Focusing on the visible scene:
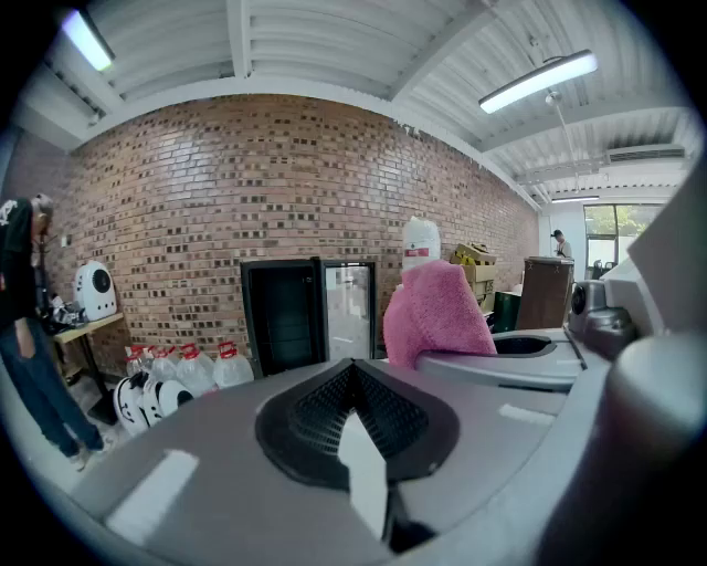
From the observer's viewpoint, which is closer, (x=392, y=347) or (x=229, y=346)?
(x=392, y=347)

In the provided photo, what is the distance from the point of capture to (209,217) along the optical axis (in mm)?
871

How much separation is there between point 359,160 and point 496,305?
2.058 m

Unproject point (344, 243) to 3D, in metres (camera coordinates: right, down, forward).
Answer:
(-0.064, -0.272, 1.228)

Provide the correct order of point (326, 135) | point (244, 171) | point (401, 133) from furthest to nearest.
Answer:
point (401, 133) > point (326, 135) > point (244, 171)

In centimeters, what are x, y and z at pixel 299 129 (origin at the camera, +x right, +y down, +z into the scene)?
(-40.3, -115.1, 98.8)

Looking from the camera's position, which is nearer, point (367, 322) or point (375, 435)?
point (375, 435)

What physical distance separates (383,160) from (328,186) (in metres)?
0.582

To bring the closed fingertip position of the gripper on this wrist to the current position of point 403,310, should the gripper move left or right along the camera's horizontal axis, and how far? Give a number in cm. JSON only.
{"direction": "right", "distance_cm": 3.1}

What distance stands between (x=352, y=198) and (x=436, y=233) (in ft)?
2.212

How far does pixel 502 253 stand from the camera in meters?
2.166

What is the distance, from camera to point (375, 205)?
1.282m

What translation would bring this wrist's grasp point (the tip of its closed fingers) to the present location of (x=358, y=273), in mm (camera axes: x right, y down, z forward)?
(25, -90, 828)

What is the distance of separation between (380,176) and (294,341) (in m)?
1.475

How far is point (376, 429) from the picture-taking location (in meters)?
0.079

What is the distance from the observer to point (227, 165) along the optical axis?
0.855 m

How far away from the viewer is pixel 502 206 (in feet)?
6.824

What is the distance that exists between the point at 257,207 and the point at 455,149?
2319 mm

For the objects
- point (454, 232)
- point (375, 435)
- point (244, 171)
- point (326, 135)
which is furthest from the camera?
point (454, 232)

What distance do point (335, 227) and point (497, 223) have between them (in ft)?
8.454

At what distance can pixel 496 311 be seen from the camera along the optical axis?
1536 millimetres

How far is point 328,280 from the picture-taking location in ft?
2.698

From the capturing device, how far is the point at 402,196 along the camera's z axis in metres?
1.365

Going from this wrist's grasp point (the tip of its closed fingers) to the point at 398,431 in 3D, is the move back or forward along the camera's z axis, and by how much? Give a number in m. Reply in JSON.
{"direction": "back", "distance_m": 0.047}

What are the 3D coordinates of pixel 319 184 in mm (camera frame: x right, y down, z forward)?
(-239, -702, 1109)

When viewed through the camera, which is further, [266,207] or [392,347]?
[266,207]

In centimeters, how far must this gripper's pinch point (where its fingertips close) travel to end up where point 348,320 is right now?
84.6
